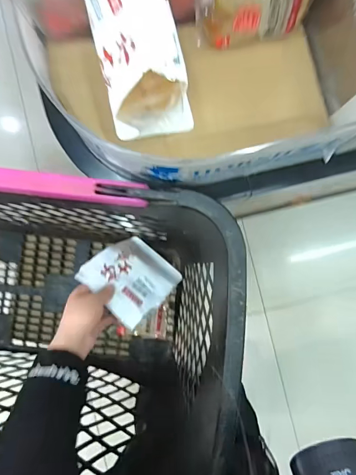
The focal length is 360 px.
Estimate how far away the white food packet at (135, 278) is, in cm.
56.6
